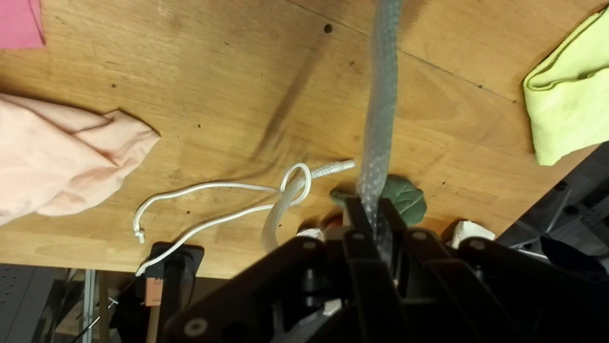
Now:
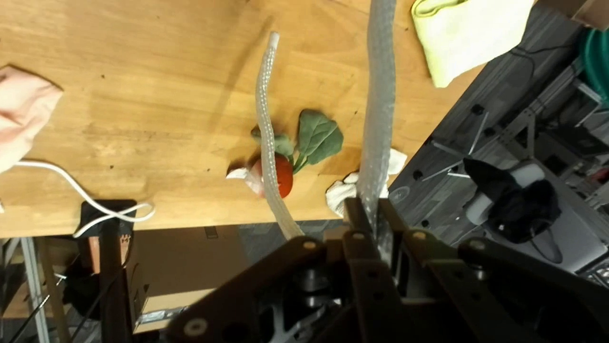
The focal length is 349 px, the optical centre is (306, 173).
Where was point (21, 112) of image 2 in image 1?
[119, 153]
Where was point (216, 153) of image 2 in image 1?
[291, 210]
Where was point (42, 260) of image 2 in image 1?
[100, 282]
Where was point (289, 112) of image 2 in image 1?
hidden
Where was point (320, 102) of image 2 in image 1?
[408, 169]
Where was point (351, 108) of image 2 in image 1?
[439, 178]
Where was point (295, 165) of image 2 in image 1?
hidden
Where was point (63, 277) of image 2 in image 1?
[115, 302]
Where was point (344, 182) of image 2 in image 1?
hidden
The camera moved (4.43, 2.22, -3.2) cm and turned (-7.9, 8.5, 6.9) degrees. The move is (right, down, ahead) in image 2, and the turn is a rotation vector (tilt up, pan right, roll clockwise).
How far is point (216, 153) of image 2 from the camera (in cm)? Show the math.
In image 1: (291, 210)
Lens distortion: small
Without the rotation = (291, 210) rotated by (7.9, -8.5, -6.9) degrees = (240, 167)
Shift in x = 240 - 216 = 24 px
Pixels from centre = 240 - 306 = -66 px
Depth = (focal length * move right - pixels from centre * move ahead) / shift = (349 * 4.43 - (-66) * (-3.2)) / 24 = (1546.07 - 211.2) / 24 = 1334.87 / 24 = 55.6 cm
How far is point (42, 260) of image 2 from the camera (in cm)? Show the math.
In image 1: (100, 282)
Lens distortion: small
Without the rotation = (100, 282) rotated by (7.9, -8.5, -6.9) degrees = (47, 268)
Shift in y = 268 - 260 = 8 px, too small to triangulate
Depth ≈ 150.5 cm
